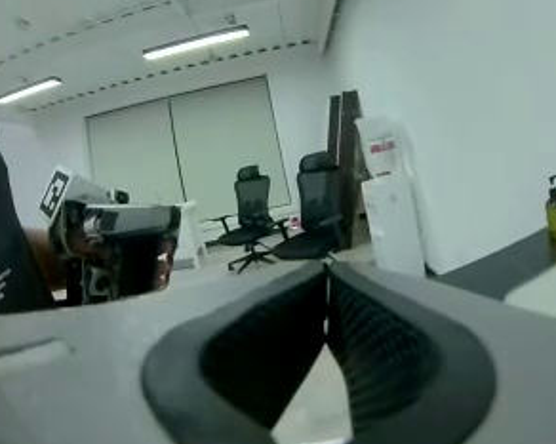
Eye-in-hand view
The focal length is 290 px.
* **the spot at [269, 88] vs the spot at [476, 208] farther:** The spot at [269, 88].
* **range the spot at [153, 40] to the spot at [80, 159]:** 2.17m.
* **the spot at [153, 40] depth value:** 2.84m.
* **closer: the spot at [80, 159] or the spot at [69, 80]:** The spot at [69, 80].
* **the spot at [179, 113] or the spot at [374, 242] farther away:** The spot at [179, 113].
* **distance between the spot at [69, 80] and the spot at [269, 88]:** 2.87m.
